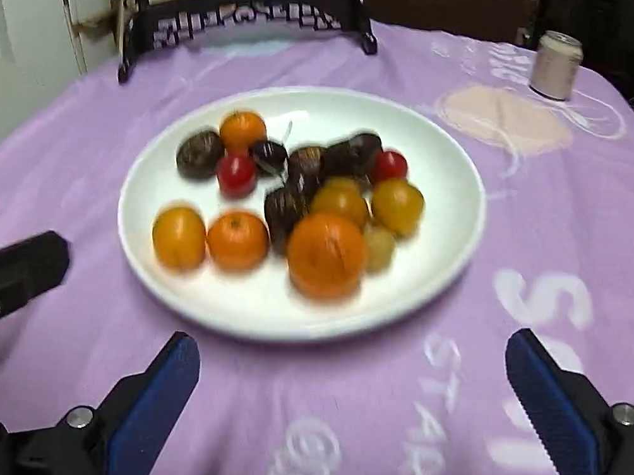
How far is the drink can near (558, 55) from me, looking through this camera (centimetres)?
About 43.6 cm.
Width across the orange fruit near (327, 251), please. Answer in centimetres.
roughly 4.3 cm
Which one is farther, camera-wise: the orange fruit near (327, 251) or the dark wrinkled fruit near (201, 151)?
Farther: the dark wrinkled fruit
